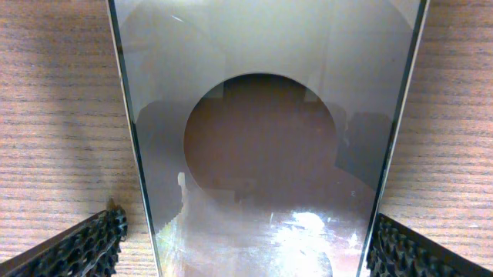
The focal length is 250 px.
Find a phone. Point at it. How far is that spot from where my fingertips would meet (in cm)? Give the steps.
Where the fingertips would meet: pixel (246, 227), depth ≈ 9.5 cm
Phone: pixel (266, 81), depth ≈ 7.2 cm
Ahead = object depth - fingertip depth = 7.2 - 9.5 = -2.3 cm
Right of the fingertips ≈ 0.6 cm
Down from the fingertips ≈ -5.0 cm
Straight-line distance = sqrt(ahead^2 + right^2 + down^2) = sqrt((-2.3)^2 + 0.6^2 + (-5.0)^2) = 5.5 cm
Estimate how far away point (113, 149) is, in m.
0.085
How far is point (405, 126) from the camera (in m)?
0.081
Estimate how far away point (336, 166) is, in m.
0.082
